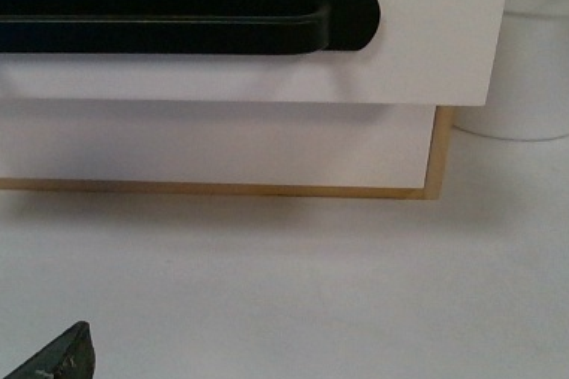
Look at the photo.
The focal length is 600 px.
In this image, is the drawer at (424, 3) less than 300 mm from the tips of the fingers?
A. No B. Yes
B

